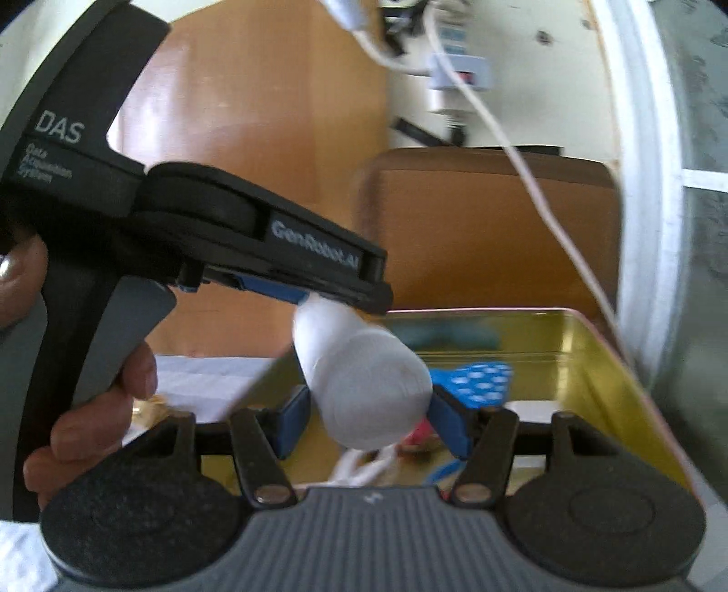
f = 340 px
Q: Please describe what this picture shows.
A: A black gripper with blue fingertips holds a rounded white object in front of an open gold-coloured container of mixed items, while a hand holds another black device on the left.
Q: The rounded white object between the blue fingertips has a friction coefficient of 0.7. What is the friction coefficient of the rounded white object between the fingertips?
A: Its friction coefficient is 0.7.
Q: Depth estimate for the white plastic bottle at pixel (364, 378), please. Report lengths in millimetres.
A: 113
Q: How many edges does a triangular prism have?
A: Nine edges
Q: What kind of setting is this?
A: It is indoors, with a brown chair back and a pale wall in the background.
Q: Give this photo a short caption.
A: Gripper holding a rounded white object
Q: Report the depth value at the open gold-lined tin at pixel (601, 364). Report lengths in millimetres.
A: 258
